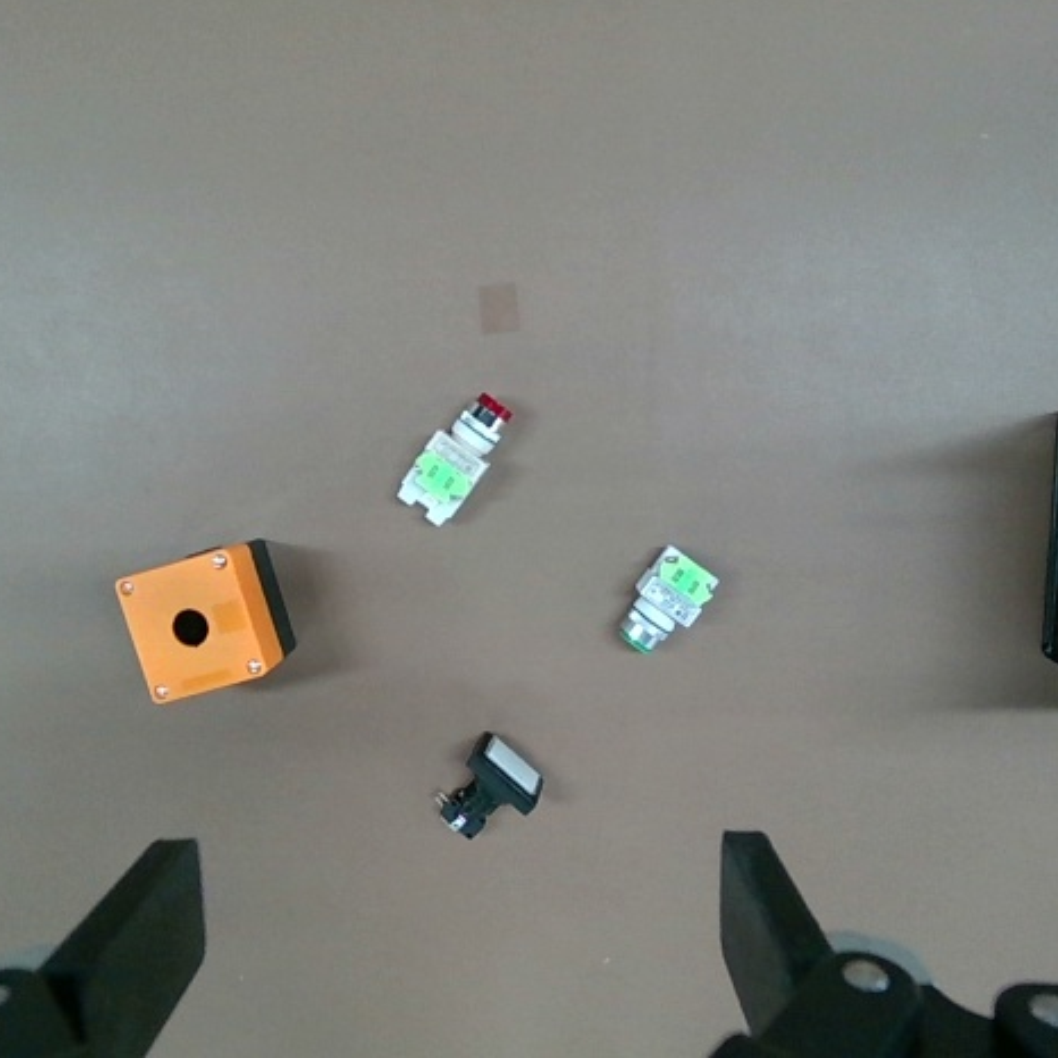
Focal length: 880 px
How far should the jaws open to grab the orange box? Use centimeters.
8.7 cm
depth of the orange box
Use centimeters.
49.5 cm
